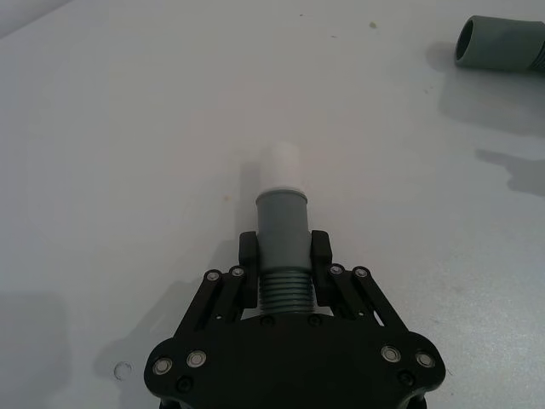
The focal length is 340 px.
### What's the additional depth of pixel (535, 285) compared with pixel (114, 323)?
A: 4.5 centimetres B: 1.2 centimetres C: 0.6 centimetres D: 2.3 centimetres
D

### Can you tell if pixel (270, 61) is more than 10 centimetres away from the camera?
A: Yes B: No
A

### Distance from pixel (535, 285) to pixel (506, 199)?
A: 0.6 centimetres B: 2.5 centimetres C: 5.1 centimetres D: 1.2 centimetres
C

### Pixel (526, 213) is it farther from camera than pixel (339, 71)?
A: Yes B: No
B

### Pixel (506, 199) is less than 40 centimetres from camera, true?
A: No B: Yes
B

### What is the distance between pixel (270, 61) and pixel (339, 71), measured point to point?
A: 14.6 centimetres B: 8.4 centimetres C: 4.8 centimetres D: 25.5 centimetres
C

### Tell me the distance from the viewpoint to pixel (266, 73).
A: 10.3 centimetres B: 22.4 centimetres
B

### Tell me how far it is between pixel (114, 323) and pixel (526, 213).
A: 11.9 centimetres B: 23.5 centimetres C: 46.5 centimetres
B

